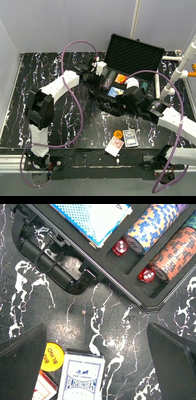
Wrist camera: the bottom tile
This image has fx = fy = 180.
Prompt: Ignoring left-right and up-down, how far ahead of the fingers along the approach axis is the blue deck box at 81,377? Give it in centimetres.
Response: 1.1cm

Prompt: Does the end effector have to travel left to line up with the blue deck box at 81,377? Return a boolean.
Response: True

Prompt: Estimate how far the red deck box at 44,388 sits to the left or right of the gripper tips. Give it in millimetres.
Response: Left by 87mm

